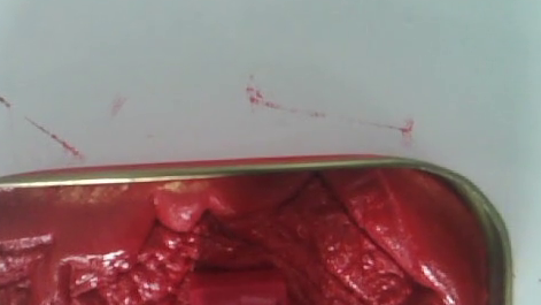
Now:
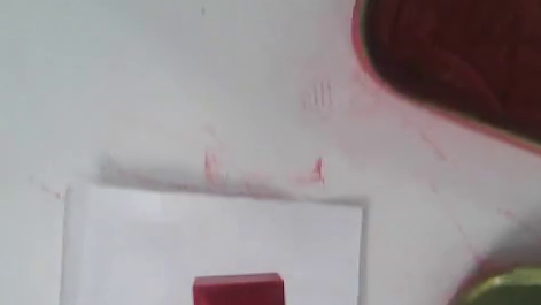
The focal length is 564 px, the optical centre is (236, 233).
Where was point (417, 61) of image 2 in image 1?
out of view
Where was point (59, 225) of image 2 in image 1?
out of view
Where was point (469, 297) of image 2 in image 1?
out of view
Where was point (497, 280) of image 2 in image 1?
out of view
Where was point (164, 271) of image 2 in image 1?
out of view
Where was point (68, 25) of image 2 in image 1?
out of view
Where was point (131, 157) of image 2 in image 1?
out of view
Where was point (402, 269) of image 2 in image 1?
out of view
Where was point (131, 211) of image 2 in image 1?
out of view
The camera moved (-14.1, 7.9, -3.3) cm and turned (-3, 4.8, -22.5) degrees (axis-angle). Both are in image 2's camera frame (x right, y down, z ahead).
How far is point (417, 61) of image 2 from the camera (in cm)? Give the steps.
In image 1: out of view, so can't triangulate
Estimated depth ≈ 17.7 cm
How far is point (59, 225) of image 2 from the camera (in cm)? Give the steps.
In image 1: out of view, so can't triangulate
Estimated depth ≈ 20.4 cm
